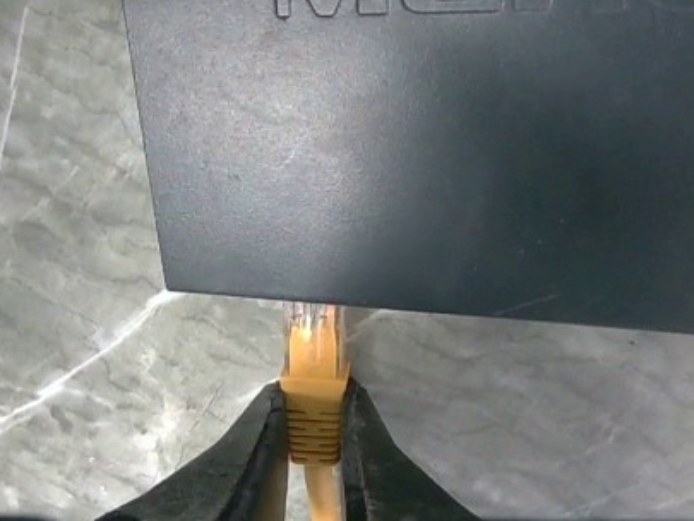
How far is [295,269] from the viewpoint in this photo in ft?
0.367

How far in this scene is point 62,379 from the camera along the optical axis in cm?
17.0

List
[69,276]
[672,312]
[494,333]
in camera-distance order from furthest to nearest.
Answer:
[69,276]
[494,333]
[672,312]

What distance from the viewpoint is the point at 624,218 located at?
0.095m

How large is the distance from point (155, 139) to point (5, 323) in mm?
88

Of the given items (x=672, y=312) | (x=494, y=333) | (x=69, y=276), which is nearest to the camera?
(x=672, y=312)

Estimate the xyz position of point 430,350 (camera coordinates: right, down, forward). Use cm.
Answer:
(1.7, 1.9, 14.0)

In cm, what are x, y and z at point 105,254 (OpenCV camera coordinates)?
(-5.5, -0.1, 15.2)

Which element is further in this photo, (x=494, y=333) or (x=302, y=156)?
(x=494, y=333)

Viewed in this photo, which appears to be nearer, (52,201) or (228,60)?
(228,60)

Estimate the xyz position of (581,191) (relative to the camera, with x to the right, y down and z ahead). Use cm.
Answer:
(3.2, -0.9, 9.5)

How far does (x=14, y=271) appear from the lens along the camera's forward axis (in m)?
0.161

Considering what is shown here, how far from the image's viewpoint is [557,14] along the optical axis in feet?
0.288

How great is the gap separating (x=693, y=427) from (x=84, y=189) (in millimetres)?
135

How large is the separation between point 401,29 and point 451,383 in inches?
2.97

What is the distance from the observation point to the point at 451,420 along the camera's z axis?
145mm

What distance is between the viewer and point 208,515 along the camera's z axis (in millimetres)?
76

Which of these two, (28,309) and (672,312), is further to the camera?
(28,309)

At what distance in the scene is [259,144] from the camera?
0.105 m

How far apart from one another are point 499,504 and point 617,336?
4.9 centimetres

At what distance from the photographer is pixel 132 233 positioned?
0.148 m

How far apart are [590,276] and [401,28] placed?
1.74 inches
